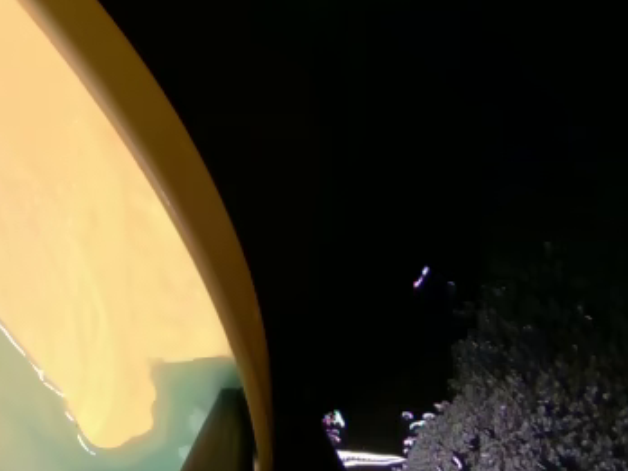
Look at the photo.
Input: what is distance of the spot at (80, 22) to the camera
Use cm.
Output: Somewhere near 7.5 centimetres.
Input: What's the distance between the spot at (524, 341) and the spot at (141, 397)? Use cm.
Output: 7.1 centimetres
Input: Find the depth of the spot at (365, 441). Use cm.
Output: Looks like 10.8 centimetres.
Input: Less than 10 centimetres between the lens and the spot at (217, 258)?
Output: Yes
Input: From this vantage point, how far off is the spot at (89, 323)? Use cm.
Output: Estimated at 10.8 centimetres.
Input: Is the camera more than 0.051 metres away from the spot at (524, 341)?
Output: Yes
